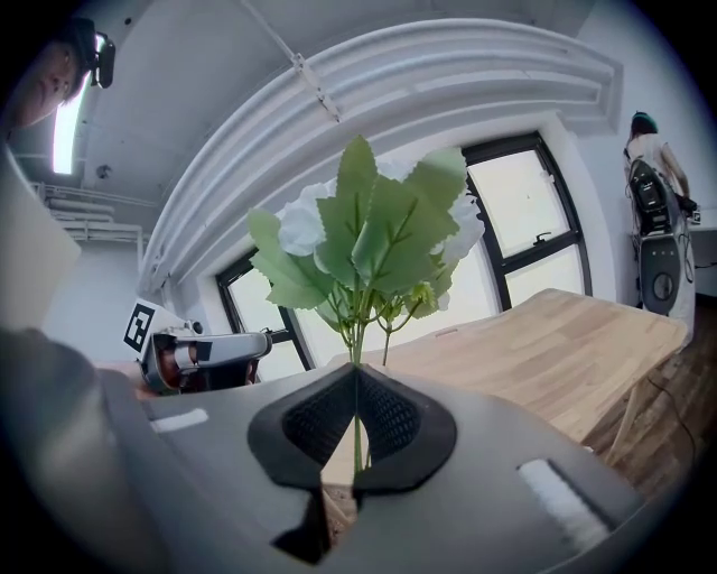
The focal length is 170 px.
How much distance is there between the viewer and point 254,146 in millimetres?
680

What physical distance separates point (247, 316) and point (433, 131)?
235.1cm

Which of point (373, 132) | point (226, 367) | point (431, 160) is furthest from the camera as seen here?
point (373, 132)

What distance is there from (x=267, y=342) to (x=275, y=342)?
66.05 inches

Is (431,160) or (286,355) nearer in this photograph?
(431,160)

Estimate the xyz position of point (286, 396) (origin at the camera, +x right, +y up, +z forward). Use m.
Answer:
(-0.032, -0.051, 0.063)

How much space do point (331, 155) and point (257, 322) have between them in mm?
1755

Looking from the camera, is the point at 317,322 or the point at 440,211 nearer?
the point at 440,211

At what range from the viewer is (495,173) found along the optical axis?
0.914 m

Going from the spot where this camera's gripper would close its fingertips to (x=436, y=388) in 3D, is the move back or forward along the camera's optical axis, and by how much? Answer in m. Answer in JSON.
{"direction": "back", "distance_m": 0.039}

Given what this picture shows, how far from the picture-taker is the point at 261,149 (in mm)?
700

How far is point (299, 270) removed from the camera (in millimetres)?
106

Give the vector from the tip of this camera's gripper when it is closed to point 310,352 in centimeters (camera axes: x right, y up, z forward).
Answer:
(-44.2, -61.6, 137.2)

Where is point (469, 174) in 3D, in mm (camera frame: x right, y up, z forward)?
(772, 741, 943)

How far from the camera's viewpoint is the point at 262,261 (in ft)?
0.340

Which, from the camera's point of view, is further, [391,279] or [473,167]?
[473,167]

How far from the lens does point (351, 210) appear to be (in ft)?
0.299

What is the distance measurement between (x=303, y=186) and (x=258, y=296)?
1.213m

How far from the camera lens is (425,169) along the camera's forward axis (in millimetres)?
81

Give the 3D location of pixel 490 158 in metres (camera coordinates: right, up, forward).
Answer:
(0.952, 0.888, 0.888)

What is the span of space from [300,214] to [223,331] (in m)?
2.171

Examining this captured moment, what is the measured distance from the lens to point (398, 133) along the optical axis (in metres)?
0.798

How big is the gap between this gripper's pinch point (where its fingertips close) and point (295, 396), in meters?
0.048

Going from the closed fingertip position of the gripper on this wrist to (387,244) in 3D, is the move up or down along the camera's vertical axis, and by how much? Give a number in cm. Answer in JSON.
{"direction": "up", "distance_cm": 7.3}

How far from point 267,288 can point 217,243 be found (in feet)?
2.082

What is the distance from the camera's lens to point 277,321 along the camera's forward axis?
159.2cm

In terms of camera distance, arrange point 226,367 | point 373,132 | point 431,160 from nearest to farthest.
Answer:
1. point 431,160
2. point 226,367
3. point 373,132
